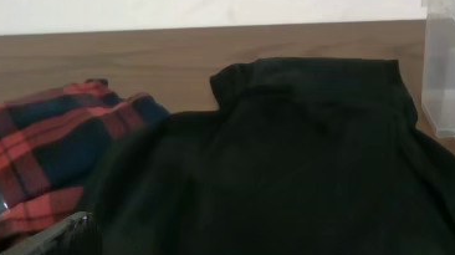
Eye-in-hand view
Query: In the direction the gripper is pointing, how far off is the black garment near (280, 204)?
Result: 13.6 cm.
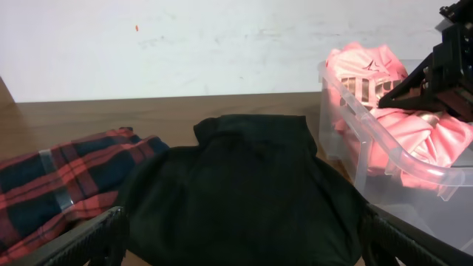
Query: In the direction the gripper is pointing, how far off is the plaid cloth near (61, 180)?
Result: 15.2 cm.
